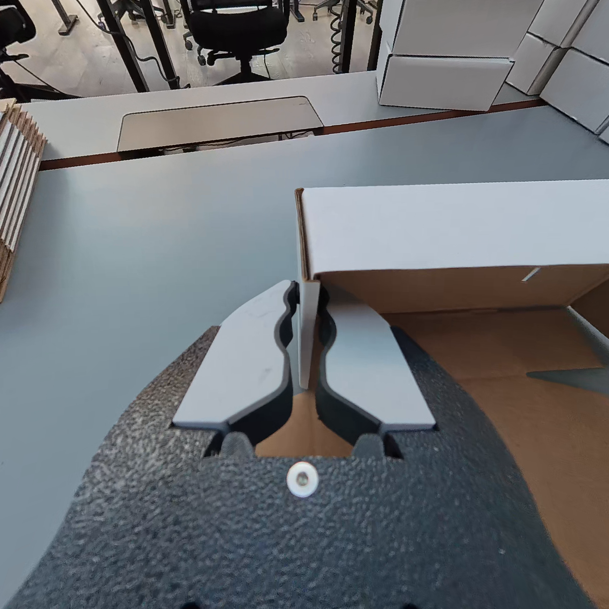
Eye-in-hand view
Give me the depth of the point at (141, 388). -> The range from the camera to the point at (141, 388) is 165 millimetres.
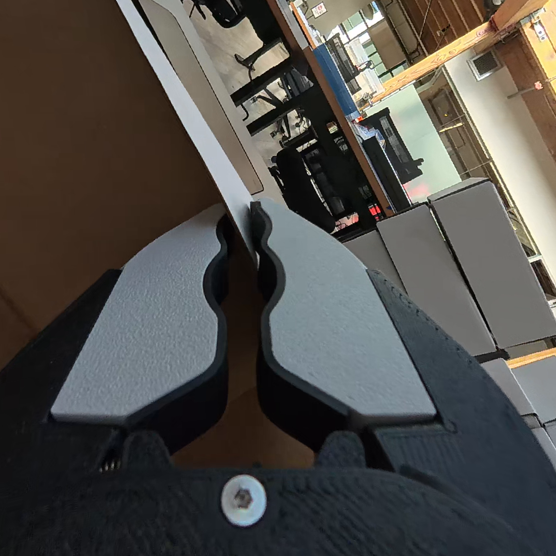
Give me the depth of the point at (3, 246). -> The range from the camera to the point at (3, 246) is 129 millimetres.
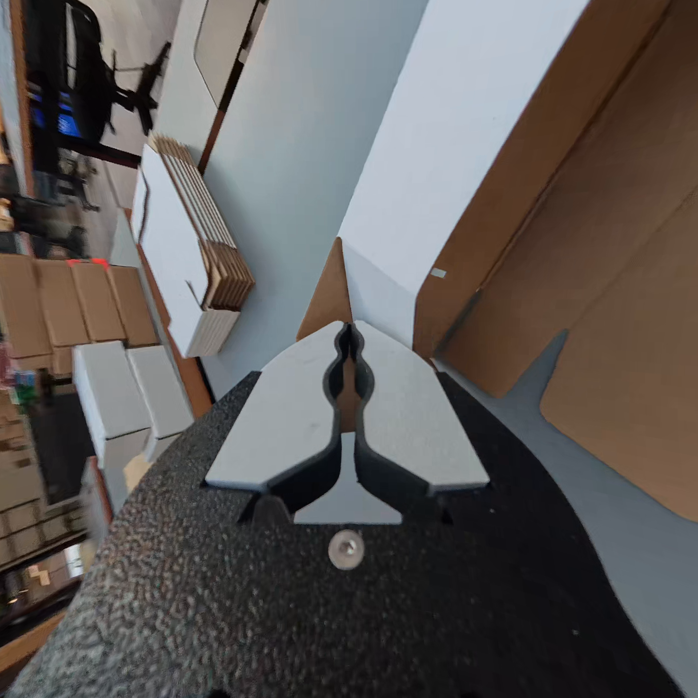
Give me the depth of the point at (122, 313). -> The range from the camera to the point at (122, 313) is 486 millimetres.
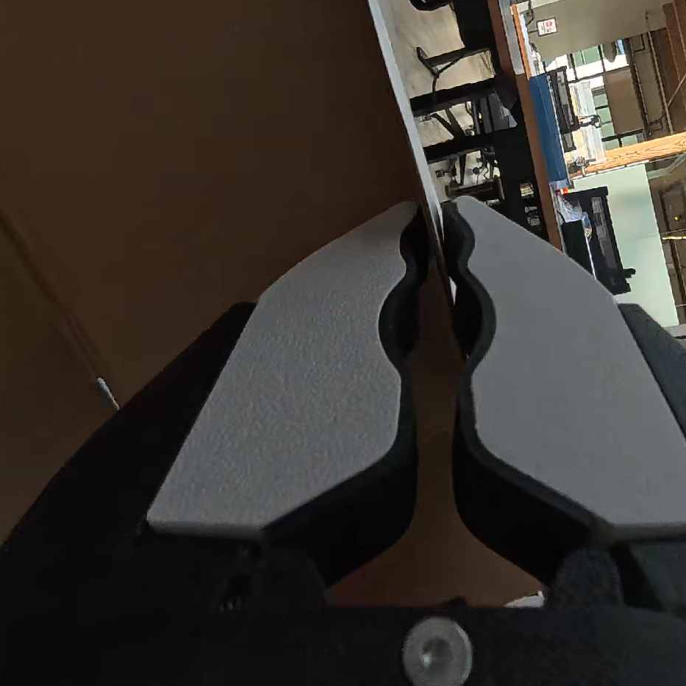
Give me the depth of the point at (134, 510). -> The range from the camera to the point at (134, 510) is 74 millimetres.
